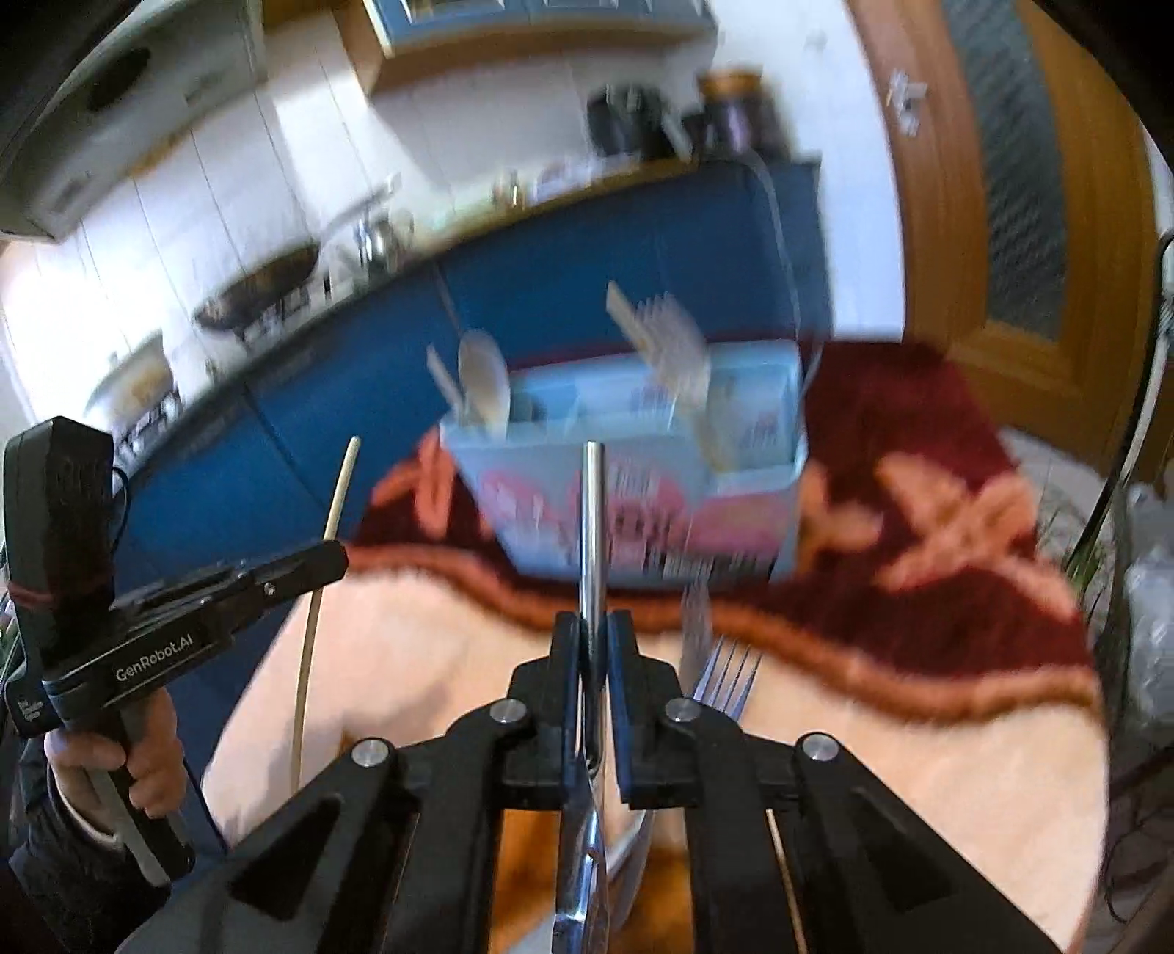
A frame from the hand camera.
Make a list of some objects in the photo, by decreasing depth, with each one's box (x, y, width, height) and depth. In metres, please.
- silver kettle: [354, 209, 61, 65], 0.884 m
- black frying pan: [193, 242, 128, 90], 0.579 m
- light blue utensil box: [441, 341, 366, 247], 0.216 m
- silver metal fork: [610, 637, 152, 296], 0.205 m

